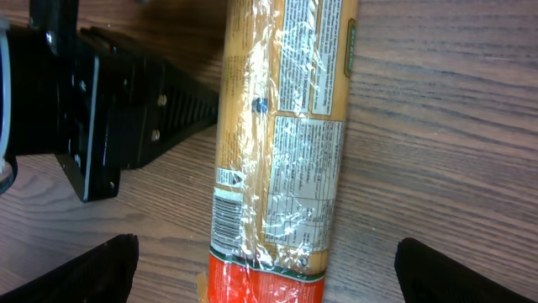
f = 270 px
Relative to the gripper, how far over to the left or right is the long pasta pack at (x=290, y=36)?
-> right 0.013 m
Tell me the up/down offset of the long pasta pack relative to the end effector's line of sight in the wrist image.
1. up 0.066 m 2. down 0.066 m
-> 1.
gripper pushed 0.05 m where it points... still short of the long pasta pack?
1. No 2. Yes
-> 2.
